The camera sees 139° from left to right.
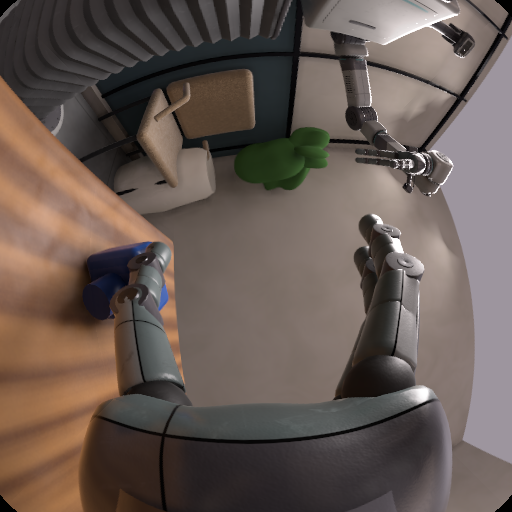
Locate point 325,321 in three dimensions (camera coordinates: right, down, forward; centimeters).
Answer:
(44.5, 41.9, 125.7)

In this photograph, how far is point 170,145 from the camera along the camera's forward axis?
1.044 meters

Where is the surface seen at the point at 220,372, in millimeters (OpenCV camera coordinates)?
(-227, 746, 1198)

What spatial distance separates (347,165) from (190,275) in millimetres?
1515

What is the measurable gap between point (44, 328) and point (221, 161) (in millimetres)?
1737

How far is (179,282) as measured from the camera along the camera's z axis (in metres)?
1.358

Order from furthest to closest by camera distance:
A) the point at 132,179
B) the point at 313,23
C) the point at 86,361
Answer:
the point at 132,179 > the point at 313,23 > the point at 86,361

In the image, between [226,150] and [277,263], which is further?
[226,150]

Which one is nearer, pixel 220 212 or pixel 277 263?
pixel 277 263

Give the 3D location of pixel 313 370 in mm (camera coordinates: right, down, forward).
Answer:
(367, 731, 1179)

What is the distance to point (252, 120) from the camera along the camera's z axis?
119.3 centimetres

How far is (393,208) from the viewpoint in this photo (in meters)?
1.441

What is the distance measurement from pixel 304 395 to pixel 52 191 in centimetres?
148.1

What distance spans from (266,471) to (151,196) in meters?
1.407

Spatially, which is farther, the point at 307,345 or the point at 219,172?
the point at 219,172

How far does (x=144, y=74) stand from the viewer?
749 mm

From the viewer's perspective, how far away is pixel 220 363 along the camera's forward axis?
47.81 inches

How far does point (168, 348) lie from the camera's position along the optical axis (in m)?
0.064

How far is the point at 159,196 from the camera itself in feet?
3.956

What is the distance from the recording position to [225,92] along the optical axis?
37.16 inches

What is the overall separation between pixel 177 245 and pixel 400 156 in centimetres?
138.6

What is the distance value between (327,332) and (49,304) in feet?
4.511

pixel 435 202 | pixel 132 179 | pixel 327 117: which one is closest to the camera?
pixel 132 179
